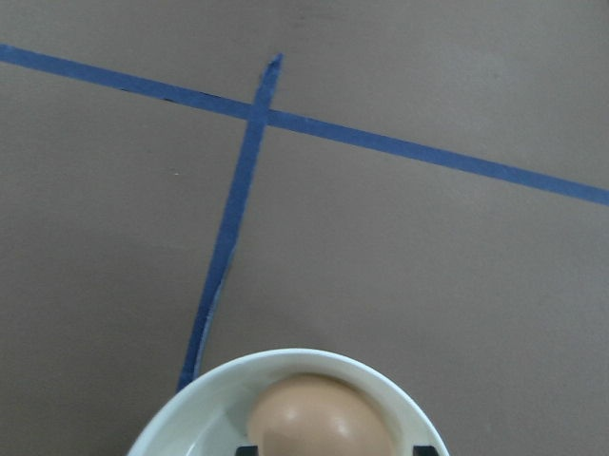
Compared with the spot at x=105, y=62, is the spot at x=146, y=386 closer to the camera? Reply YES or NO. Answer: YES.
How far is the spot at x=359, y=89 from me, looking through this camera in cm? Answer: 25.5 cm.
Estimate depth: the spot at x=202, y=262. Use cm. Answer: 21.4 cm.
In this image, which is closer: the spot at x=145, y=298 or the spot at x=365, y=411? Answer: The spot at x=365, y=411.
Tell me the distance from the camera to the spot at x=567, y=161. Use cm. Answer: 26.2 cm.
